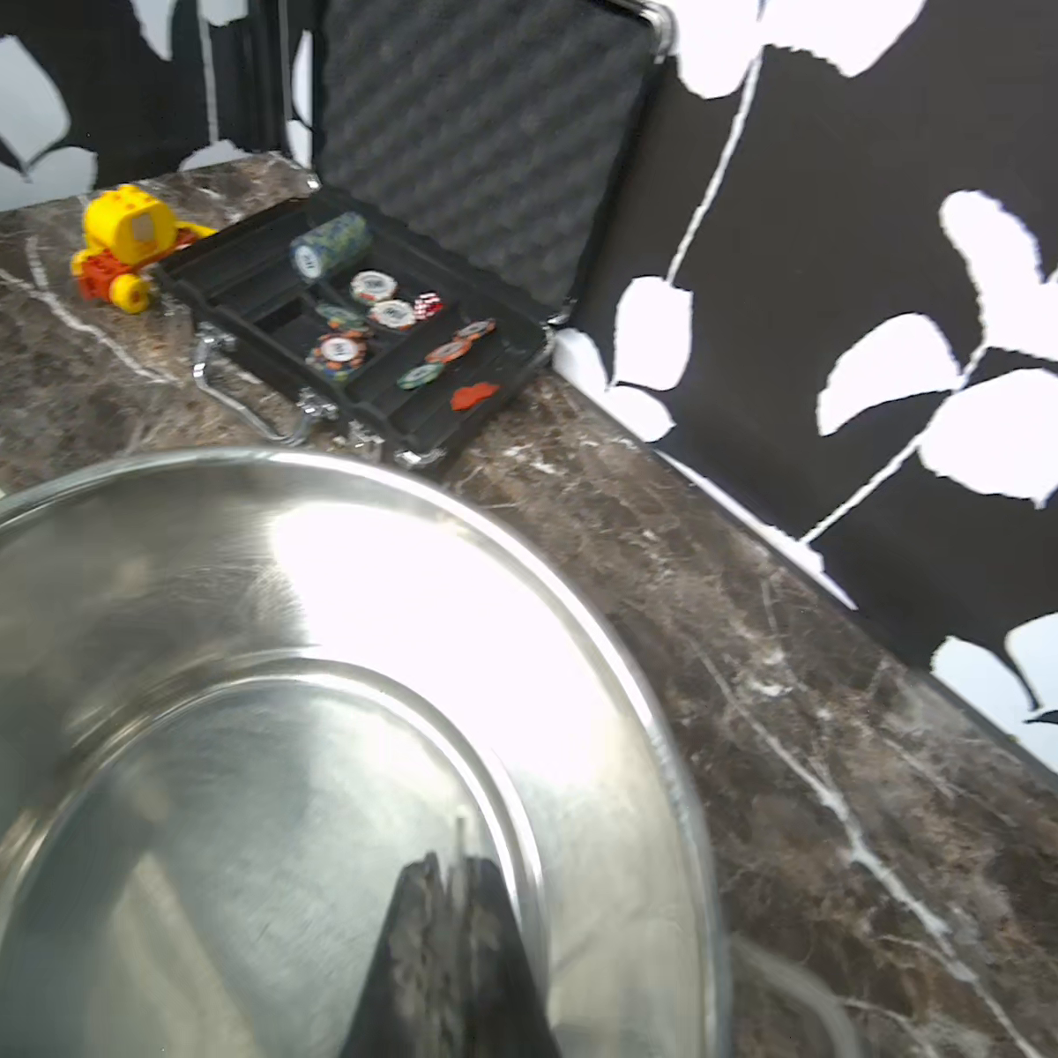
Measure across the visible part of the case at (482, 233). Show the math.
Physical size: about 29.6 cm
Edges: (315, 129), (578, 293)
Size in the image = sqrt((578 - 315)^2 + (293 - 129)^2) = 310 px
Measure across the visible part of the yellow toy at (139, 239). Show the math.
Physical size: about 8.7 cm
Edges: (107, 299), (160, 202)
Size in the image = sqrt((160 - 107)^2 + (299 - 202)^2) = 111 px
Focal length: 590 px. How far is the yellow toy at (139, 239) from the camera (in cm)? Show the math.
Depth = focal length * physical size / size in the image = 590 * 8.7 / 111 = 46.2 cm
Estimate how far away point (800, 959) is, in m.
0.31
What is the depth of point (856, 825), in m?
0.35
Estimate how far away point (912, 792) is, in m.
0.37
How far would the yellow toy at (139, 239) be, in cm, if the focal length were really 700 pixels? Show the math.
Depth = focal length * physical size / size in the image = 700 * 8.7 / 111 = 54.9 cm
